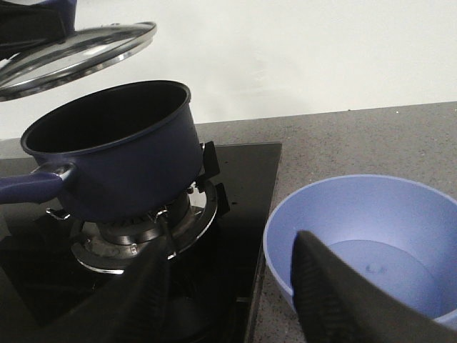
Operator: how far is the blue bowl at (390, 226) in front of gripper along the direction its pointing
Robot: Estimated 17.4 cm.
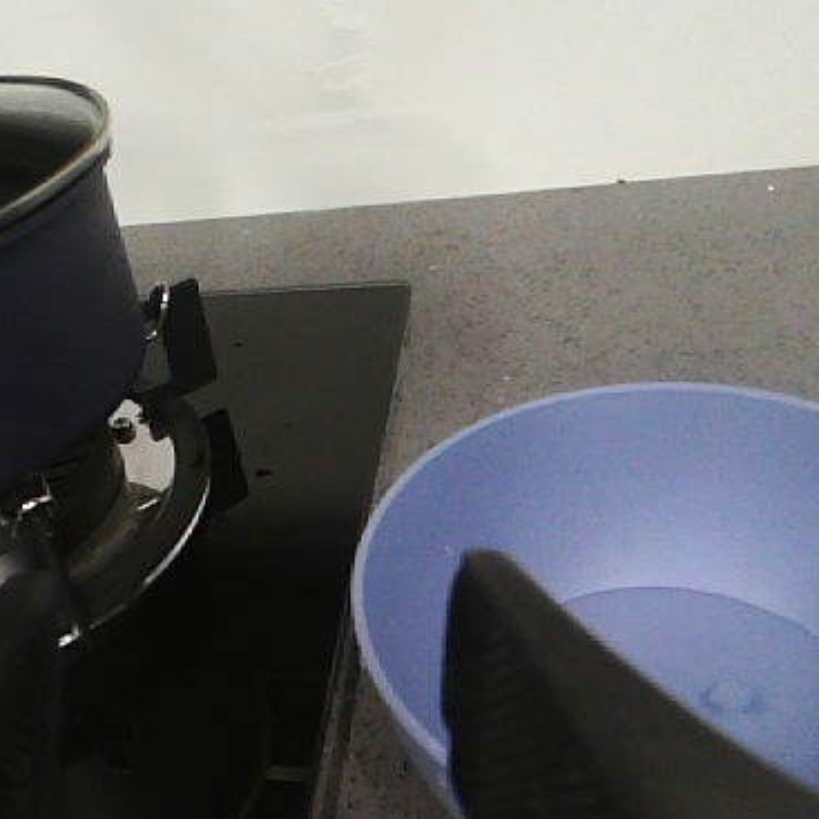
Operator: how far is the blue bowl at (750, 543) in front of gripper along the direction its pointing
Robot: Estimated 17.3 cm.
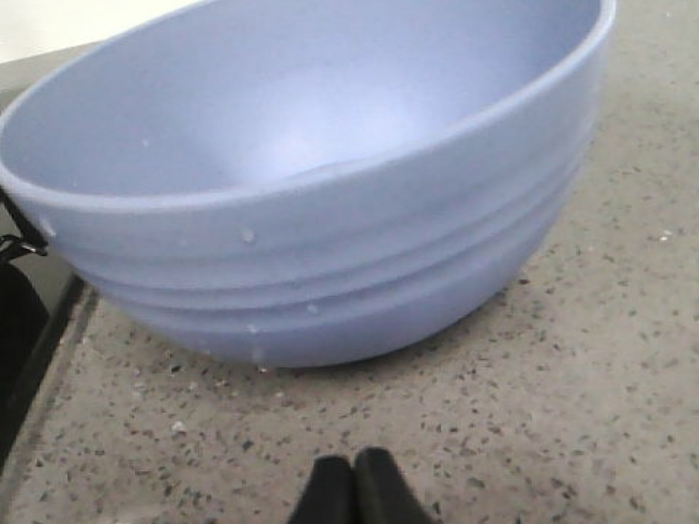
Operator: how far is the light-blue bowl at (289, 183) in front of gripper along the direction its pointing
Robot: Estimated 2.0 cm.
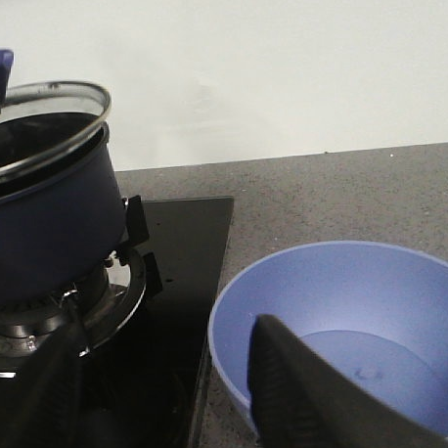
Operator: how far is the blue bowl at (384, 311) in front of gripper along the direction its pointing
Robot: Estimated 17.2 cm.
